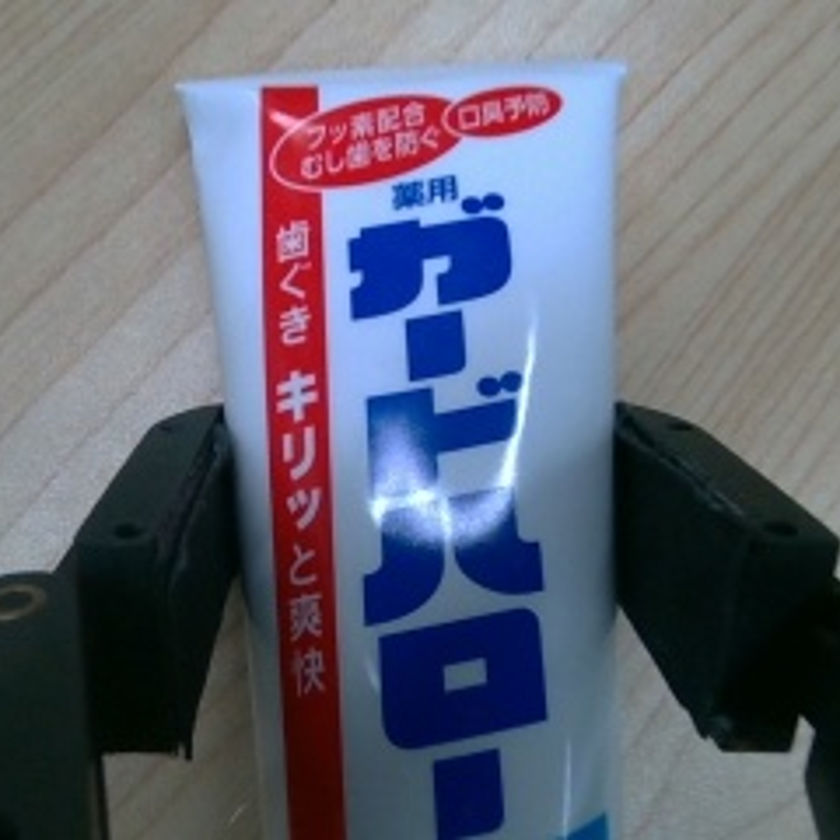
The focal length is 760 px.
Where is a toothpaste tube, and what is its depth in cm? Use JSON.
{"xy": [404, 187], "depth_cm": 9.5}
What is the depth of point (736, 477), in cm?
7.4
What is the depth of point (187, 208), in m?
0.112
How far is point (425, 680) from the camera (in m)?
0.081
